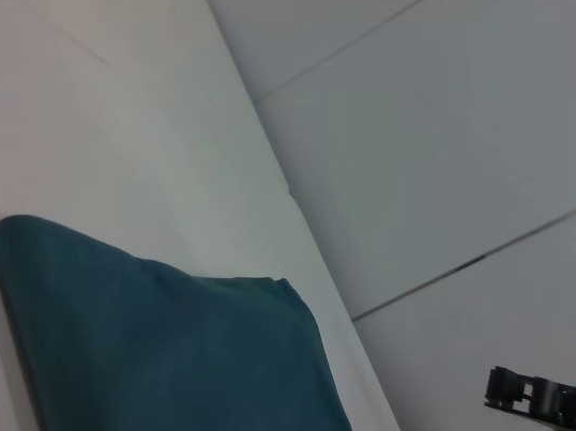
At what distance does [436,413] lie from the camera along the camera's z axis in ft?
2.899

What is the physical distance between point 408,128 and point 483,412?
41.0 cm

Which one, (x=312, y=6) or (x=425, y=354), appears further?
(x=312, y=6)

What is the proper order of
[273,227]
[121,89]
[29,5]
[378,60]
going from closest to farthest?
[29,5] → [121,89] → [273,227] → [378,60]

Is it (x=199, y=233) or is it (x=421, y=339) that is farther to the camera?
(x=421, y=339)

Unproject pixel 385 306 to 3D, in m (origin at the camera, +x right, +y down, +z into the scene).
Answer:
(0.140, 0.130, 0.933)

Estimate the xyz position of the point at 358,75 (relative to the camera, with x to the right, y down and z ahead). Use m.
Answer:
(0.109, -0.218, 1.013)

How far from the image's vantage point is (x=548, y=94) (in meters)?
0.906

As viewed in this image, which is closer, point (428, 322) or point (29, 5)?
point (29, 5)

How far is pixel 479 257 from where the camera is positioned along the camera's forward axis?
0.900 metres

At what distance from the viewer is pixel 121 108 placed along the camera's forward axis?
531mm

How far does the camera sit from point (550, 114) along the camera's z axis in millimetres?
900

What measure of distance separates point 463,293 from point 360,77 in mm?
364

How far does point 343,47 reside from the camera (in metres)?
1.030

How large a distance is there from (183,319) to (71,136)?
0.464ft

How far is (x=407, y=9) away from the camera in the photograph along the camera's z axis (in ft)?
3.290

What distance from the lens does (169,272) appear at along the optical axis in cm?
41.1

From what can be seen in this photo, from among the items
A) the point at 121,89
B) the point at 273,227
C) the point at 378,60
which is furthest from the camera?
the point at 378,60

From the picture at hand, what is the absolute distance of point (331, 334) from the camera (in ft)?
2.566

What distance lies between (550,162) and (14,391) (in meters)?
0.789

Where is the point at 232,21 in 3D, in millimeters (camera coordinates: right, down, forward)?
(-93, -328, 1109)

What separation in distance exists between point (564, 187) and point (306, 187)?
1.195ft

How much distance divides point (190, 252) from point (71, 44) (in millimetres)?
184
